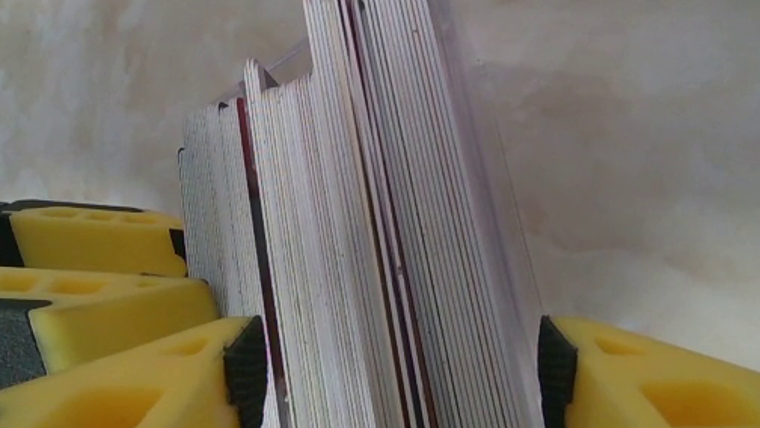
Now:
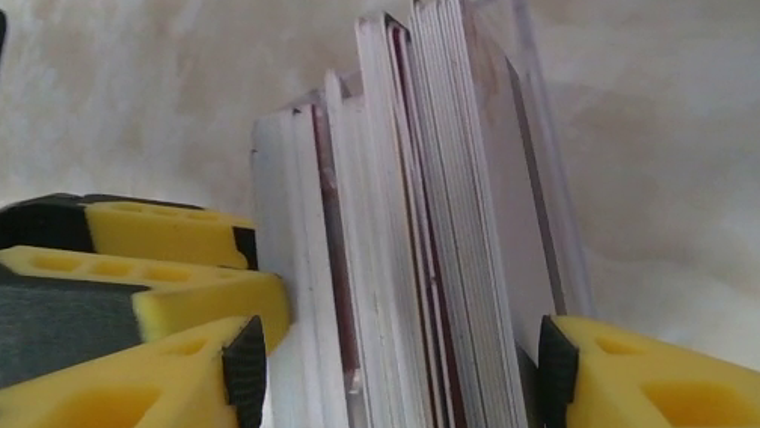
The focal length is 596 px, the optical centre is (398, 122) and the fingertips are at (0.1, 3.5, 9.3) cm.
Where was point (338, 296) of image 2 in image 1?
[266, 299]
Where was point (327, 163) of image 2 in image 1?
[253, 158]
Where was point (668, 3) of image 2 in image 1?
out of view
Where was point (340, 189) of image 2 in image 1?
[261, 185]
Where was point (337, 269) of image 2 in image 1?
[264, 270]
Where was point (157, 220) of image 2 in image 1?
[89, 226]
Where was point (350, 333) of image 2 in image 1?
[277, 339]
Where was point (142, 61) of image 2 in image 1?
[90, 58]
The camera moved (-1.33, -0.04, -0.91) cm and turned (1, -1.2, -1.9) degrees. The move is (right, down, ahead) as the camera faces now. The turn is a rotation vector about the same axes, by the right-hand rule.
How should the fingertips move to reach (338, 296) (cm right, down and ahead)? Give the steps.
Match in image 1: (266, 299)
Lens distortion: small
Without the rotation = (266, 299) rotated by (-1, 1.2, 1.9) degrees = (272, 305)
Disparity in x = 272 − 338 = -66 px
Pixels from centre = 272 − 398 = -126 px
Depth = (focal length × move right − pixels from centre × move ahead) ÷ disparity = (596 × (-1.33) − (-126) × (-0.91)) ÷ (-66) = (-792.68 − 114.66) ÷ (-66) = -907.34 ÷ (-66) = 13.7 cm
Right of the camera = (x − centre x) × depth ÷ focal length = (338 − 398) × 13.7 ÷ 596 = -1.4 cm
Down from the camera = (y − centre y) × depth ÷ focal length = (296 − 122) × 13.7 ÷ 596 = 4.0 cm
Offset = (right, down, depth) − fingertips = (-1.4, 4.0, 13.7) − (0.1, 3.5, 9.3) = (-1.5, 0.5, 4.4) cm
Between the fingers? no
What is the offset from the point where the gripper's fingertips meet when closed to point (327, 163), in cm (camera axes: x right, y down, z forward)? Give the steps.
Match in image 1: (253, 158)
Lens distortion: small
Without the rotation = (253, 158) rotated by (-1, 1.2, 1.9) degrees = (265, 164)
Disparity in x = 265 − 327 = -62 px
Pixels from centre = 265 − 398 = -133 px
Depth = (focal length × move right − pixels from centre × move ahead) ÷ disparity = (596 × (-1.33) − (-133) × (-0.91)) ÷ (-62) = (-792.68 − 121.03) ÷ (-62) = -913.71 ÷ (-62) = 14.7 cm
Right of the camera = (x − centre x) × depth ÷ focal length = (327 − 398) × 14.7 ÷ 596 = -1.8 cm
Down from the camera = (y − centre y) × depth ÷ focal length = (163 − 122) × 14.7 ÷ 596 = 1.0 cm
Offset = (right, down, depth) − fingertips = (-1.8, 1.0, 14.7) − (0.1, 3.5, 9.3) = (-1.9, -2.5, 5.4) cm
Between the fingers? no
